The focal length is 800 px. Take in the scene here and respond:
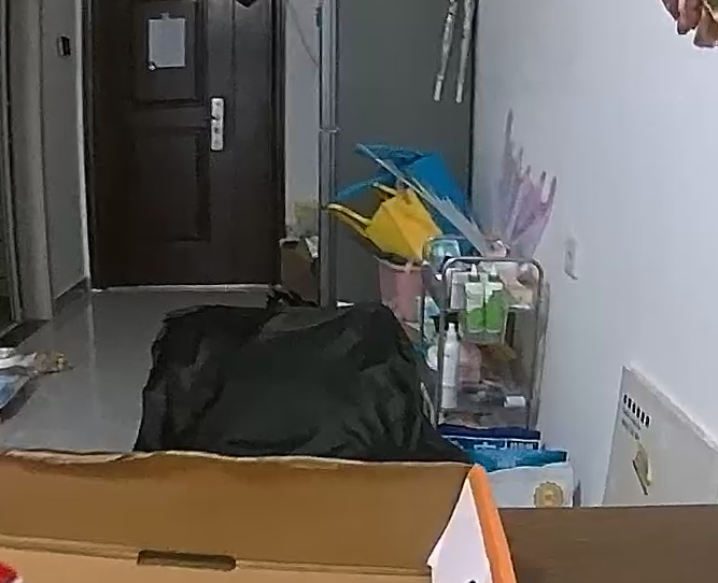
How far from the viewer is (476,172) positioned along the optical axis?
2872mm

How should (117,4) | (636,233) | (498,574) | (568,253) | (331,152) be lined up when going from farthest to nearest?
(117,4) → (331,152) → (568,253) → (636,233) → (498,574)

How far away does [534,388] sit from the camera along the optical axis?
1.99m

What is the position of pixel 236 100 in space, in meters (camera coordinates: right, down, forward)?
(-0.693, -1.124, 4.546)

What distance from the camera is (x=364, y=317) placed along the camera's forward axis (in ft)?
4.96

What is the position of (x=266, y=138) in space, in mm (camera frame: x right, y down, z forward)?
(-526, -903, 4612)

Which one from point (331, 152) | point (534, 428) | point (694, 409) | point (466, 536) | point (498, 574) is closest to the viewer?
point (498, 574)

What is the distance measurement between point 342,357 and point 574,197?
0.68m

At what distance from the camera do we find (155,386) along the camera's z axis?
4.545 feet

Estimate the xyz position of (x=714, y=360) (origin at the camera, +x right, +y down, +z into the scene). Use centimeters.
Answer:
(51.6, 8.4, 108.4)

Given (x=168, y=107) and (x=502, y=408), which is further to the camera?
(x=168, y=107)

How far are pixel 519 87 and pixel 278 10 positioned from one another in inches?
101.89

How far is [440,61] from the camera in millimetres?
2877

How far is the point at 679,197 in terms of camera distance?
1.22m

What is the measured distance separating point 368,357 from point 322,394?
11.0cm

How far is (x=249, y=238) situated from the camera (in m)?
4.71

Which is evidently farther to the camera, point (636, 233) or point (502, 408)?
point (502, 408)

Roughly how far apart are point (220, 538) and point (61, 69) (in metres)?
4.34

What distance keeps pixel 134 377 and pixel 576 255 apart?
6.461 feet

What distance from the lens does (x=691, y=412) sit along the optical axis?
45.13 inches

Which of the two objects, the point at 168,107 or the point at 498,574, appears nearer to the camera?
the point at 498,574

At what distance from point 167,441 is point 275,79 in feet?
11.64

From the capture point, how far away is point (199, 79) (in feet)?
14.77
